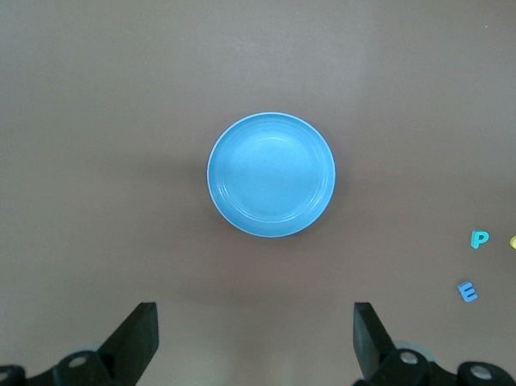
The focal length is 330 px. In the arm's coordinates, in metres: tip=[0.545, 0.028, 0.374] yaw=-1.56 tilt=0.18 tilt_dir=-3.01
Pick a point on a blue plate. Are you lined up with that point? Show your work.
Blue plate: at (271, 169)
Going straight down, the gripper lands at: (265, 161)
Offset right in the picture ≈ 0.010 m
Offset up in the picture ≈ -0.013 m
Picture right, in the arm's axes = (cos(yaw), sin(yaw)) = (cos(-1.56), sin(-1.56)) = (0.011, -1.000)
Picture up, in the arm's axes = (-sin(yaw), cos(yaw)) = (1.000, 0.011)
Move = offset right * picture right + offset up * picture up = 0.010 * (0.011, -1.000) + (-0.013) * (1.000, 0.011) = (-0.013, -0.010) m
Goal = tip + move = (0.545, 0.028) + (-0.013, -0.010) = (0.532, 0.018) m
Distance to move = sqrt((-0.013)^2 + (-0.010)^2) = 0.016 m
Lined up (within 0.02 m)? 0.016 < 0.02, so yes
